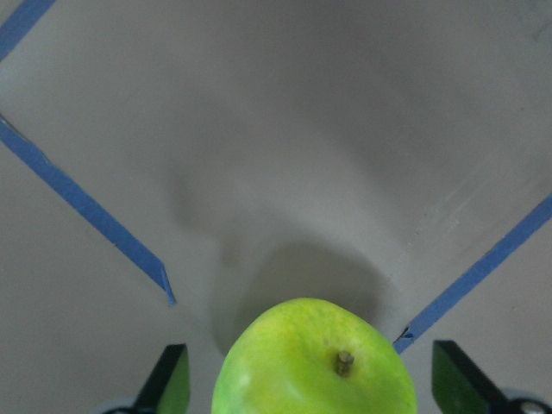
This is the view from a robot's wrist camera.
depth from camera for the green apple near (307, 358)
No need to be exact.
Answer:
0.15 meters.
